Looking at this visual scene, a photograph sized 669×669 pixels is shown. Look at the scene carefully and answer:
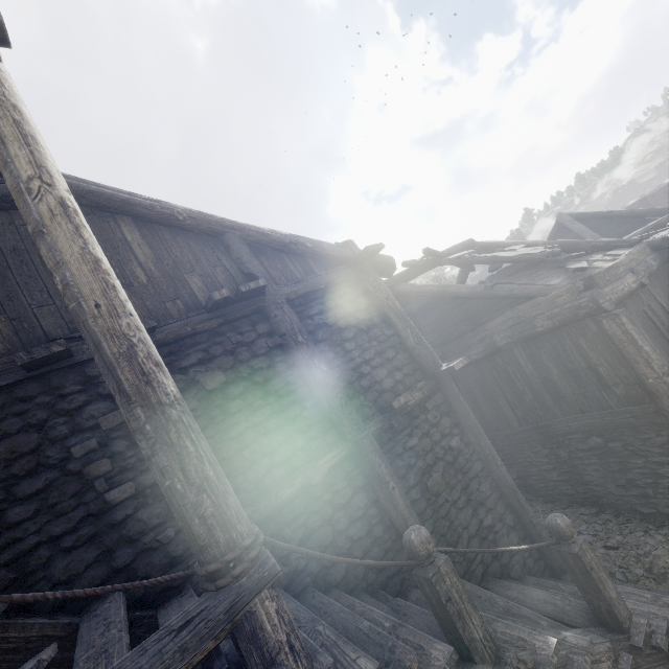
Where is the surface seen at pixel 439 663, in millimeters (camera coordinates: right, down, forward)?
(850, 2659, 2705)

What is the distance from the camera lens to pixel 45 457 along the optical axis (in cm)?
384

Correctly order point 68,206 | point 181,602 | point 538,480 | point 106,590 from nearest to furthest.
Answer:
point 106,590 → point 68,206 → point 181,602 → point 538,480

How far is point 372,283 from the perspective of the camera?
716 centimetres

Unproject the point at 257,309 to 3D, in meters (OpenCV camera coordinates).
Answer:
(-1.33, -0.42, 5.77)

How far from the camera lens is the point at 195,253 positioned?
19.0 ft

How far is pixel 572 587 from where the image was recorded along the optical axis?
5395 millimetres

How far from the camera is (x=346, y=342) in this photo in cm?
638

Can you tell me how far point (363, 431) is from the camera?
220 inches

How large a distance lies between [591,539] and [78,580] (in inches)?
367

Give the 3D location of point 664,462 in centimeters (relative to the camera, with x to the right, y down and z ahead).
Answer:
(671, 260, 680)

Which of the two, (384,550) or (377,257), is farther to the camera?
(377,257)

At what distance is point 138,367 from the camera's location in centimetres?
261

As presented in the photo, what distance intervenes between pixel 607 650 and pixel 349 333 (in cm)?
517

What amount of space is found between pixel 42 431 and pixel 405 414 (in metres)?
5.30

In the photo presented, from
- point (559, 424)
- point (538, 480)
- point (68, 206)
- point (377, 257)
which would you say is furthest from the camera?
point (538, 480)

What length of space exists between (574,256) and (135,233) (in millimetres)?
10944

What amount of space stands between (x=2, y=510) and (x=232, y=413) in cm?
254

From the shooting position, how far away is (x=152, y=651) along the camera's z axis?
204 cm

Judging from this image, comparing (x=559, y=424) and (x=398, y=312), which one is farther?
(x=559, y=424)

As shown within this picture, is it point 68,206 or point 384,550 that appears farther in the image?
point 384,550

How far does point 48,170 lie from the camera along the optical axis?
116 inches

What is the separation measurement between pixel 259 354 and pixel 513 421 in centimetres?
743
